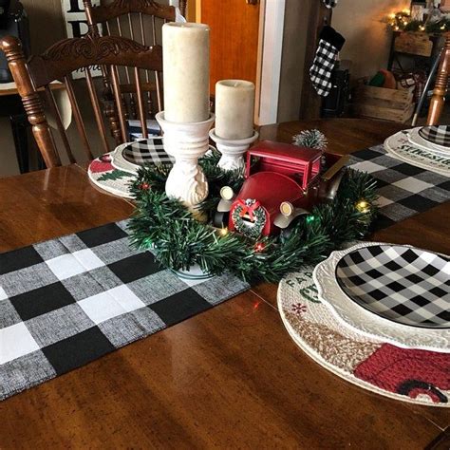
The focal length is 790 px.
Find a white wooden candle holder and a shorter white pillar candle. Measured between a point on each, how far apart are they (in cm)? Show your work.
White wooden candle holder: at (186, 159), depth ≈ 138.5 cm
Shorter white pillar candle: at (234, 109), depth ≈ 150.6 cm
Difference across the image ≈ 13.6 cm
Depth difference = 150.6 - 138.5 = 12.1 cm
Distance = √(difference across the image² + depth difference²) = √(13.6² + 12.1²) = 18.2 cm
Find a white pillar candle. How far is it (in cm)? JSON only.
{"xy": [186, 72], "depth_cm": 130.9}
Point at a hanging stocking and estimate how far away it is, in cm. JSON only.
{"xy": [326, 60], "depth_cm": 463.0}
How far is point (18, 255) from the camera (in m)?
1.424
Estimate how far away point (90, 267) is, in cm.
139.7
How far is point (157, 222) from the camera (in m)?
1.371
